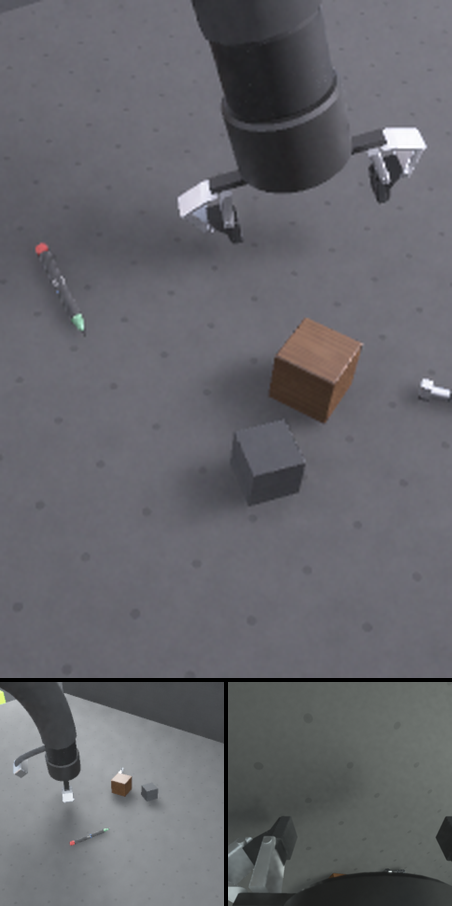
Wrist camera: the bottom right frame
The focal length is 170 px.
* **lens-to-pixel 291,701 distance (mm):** 92
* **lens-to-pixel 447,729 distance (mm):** 127
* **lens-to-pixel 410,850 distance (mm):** 231
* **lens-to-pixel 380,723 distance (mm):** 111
